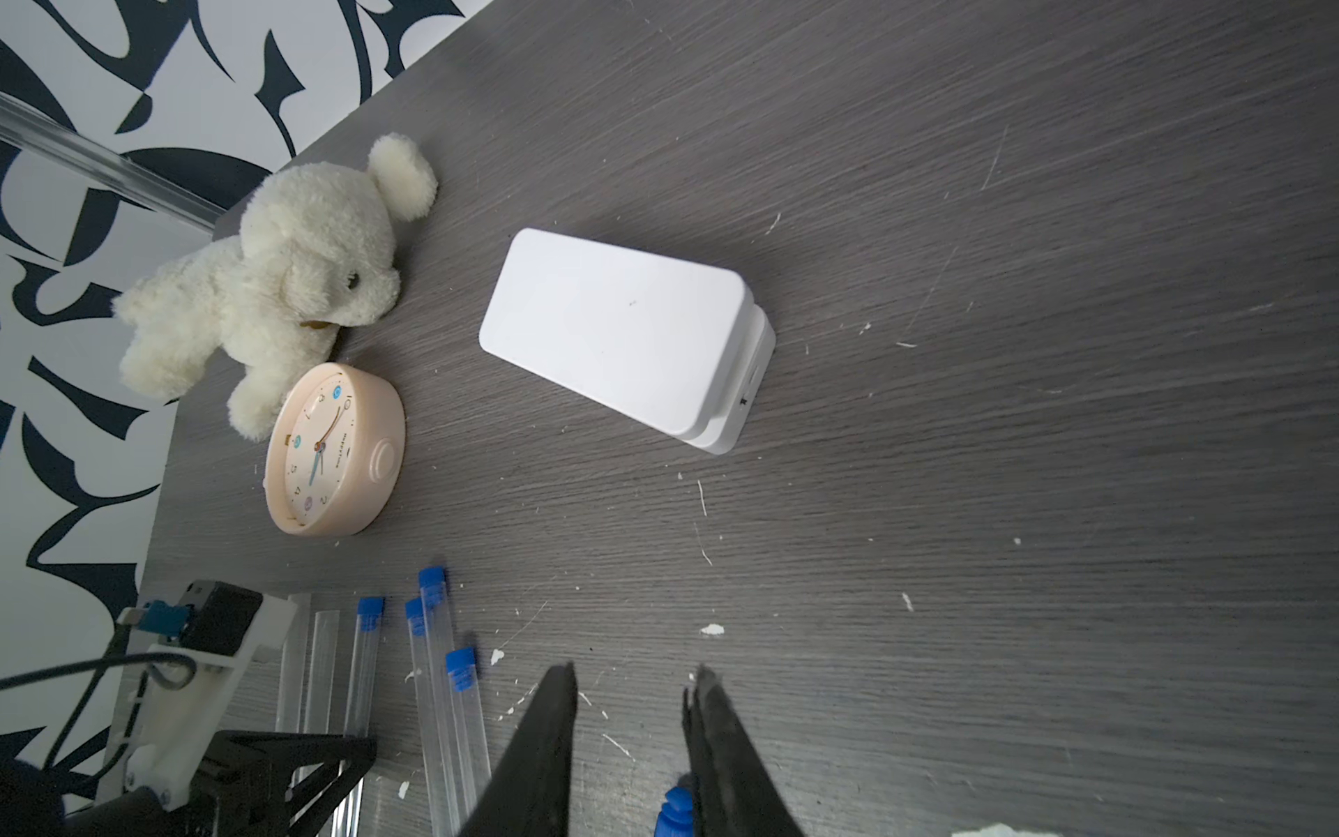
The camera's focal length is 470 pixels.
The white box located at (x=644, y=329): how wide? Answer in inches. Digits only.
2.6
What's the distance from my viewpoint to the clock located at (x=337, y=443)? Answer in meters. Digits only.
0.345
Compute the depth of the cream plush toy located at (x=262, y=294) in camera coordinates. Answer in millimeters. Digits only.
313
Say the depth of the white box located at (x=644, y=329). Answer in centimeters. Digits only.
20.2
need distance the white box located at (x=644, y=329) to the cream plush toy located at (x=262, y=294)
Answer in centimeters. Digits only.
28.1
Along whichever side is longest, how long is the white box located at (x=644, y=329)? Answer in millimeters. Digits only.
145
